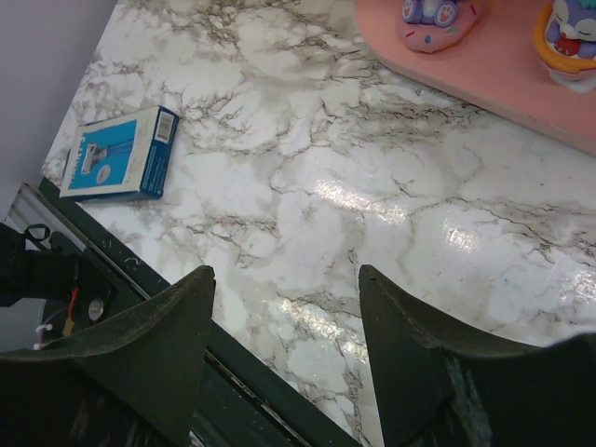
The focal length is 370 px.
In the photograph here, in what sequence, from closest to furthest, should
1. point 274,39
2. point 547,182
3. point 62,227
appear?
point 547,182 → point 274,39 → point 62,227

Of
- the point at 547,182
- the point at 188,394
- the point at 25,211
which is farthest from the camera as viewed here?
the point at 25,211

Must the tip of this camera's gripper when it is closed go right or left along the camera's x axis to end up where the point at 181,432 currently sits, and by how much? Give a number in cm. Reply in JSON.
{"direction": "left", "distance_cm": 2.8}

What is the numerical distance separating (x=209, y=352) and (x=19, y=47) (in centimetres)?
60.8

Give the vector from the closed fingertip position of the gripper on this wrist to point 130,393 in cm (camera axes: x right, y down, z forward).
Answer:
(-2.9, 1.5, -7.4)

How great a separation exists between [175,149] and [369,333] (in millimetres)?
409

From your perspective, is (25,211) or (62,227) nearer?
(62,227)

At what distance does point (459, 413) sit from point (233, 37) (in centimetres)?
49.0

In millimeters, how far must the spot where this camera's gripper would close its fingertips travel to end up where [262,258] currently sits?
211

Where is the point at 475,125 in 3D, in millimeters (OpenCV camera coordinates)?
(135, -77, 280)

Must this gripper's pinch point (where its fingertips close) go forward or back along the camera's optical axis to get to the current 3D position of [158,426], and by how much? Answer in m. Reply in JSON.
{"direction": "back", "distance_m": 0.060}

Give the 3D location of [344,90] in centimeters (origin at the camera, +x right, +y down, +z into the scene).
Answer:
(4.2, -12.9, 35.1)

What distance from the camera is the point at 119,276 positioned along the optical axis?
472 millimetres

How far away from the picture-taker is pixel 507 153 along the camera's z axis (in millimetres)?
265

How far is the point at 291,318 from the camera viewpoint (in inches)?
12.85

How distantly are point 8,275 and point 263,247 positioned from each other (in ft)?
0.985

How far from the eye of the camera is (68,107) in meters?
0.681

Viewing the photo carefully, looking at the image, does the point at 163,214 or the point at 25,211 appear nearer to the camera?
the point at 163,214

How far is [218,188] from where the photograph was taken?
0.409 meters

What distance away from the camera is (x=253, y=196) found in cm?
38.0

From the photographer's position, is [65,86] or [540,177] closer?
[540,177]

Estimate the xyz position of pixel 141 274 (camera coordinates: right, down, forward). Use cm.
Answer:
(-19.6, 6.0, 44.8)

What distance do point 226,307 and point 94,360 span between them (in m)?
0.312

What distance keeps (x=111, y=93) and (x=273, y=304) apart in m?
0.468

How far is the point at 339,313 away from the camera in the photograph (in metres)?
0.304

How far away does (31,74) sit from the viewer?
2.038 ft

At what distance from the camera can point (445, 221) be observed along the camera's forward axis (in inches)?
10.87
